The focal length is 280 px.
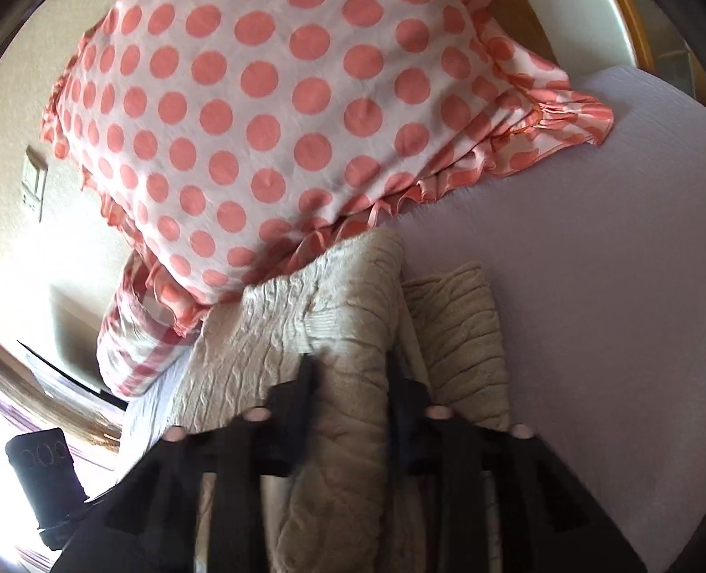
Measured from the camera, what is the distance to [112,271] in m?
0.42

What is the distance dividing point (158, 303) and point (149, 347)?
0.09 m

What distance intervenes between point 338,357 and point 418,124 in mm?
164

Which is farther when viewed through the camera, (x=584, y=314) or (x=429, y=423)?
(x=584, y=314)

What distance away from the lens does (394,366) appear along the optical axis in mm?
102

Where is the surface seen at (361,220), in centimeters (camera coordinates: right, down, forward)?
(0.7, -5.8, 24.2)

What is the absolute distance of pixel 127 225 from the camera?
0.27 meters

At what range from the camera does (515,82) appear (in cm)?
17.0

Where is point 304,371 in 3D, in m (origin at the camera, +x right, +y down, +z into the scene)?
(-0.019, 0.033, 0.103)

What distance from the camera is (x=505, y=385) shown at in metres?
0.10

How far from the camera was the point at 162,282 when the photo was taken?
0.28 metres

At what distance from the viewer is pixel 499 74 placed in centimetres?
16.8

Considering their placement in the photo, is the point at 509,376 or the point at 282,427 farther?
the point at 509,376

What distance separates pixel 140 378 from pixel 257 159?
44.0 centimetres

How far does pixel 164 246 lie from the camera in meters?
0.23

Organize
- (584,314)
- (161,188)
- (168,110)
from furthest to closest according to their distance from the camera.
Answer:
(161,188), (168,110), (584,314)

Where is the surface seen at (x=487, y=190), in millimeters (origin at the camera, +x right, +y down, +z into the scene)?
(94, -67, 171)

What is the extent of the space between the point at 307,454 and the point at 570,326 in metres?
0.12

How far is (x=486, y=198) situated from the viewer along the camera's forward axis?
168mm

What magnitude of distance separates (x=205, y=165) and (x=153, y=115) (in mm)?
70

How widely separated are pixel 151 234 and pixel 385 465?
28.2 centimetres

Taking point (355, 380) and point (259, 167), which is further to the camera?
point (259, 167)

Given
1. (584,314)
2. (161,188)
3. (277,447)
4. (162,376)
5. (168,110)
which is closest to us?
(277,447)
